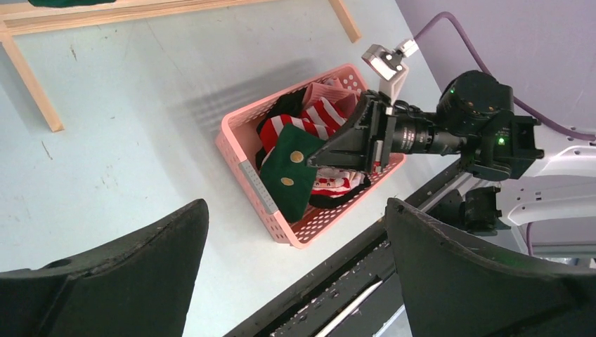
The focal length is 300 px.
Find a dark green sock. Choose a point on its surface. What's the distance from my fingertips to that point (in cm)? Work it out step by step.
Where the fingertips would meet: at (296, 205), depth ≈ 14.9 cm
Dark green sock: at (288, 177), depth ≈ 44.7 cm
Forward = object depth − fingertip depth = 44.7 − 14.9 = 29.8 cm
Right of the fingertips ≈ -1.5 cm
Down from the fingertips ≈ -0.7 cm
Distance = √(forward² + right² + down²) = √(29.8² + (-1.5)² + (-0.7)²) = 29.8 cm
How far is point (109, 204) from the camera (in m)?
0.381
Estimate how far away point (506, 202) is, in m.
0.545
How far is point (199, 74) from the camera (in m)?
0.487
